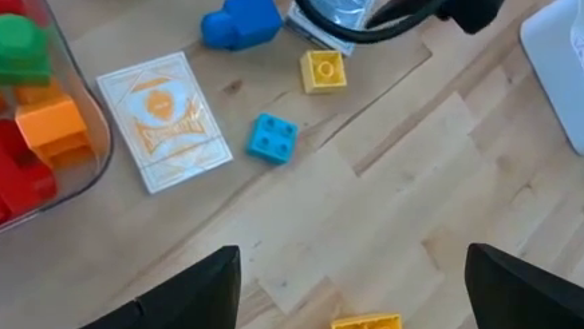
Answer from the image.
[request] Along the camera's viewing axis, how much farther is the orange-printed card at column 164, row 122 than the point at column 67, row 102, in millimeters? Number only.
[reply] 64
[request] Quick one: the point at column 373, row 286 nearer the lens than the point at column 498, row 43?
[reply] yep
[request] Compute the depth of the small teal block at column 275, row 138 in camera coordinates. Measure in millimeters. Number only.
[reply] 350
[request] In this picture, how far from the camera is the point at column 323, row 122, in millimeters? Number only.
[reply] 390
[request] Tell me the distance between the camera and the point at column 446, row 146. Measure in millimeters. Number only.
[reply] 434
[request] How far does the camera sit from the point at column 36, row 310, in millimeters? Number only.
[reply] 293
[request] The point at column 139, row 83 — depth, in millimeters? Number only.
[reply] 322
